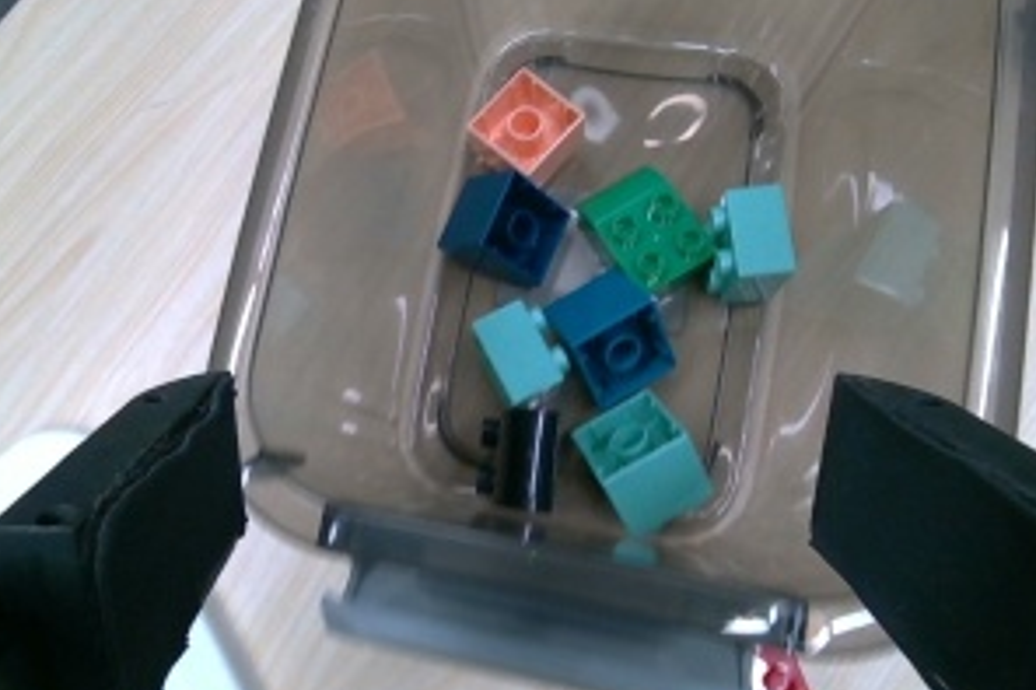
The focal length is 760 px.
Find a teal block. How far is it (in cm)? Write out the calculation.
Position in the image: (635, 443)
Edge pixels: (612, 407), (676, 516)
Size in the image = √((676 − 612)² + (516 − 407)²) = 126 px
Actual size ≈ 4.3 cm
Distance from the camera = focal length × actual size / size in the image = 760 × 4.3 / 126 = 25.9 cm
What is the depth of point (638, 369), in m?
0.274
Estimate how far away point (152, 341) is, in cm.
31.3
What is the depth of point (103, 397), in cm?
31.0
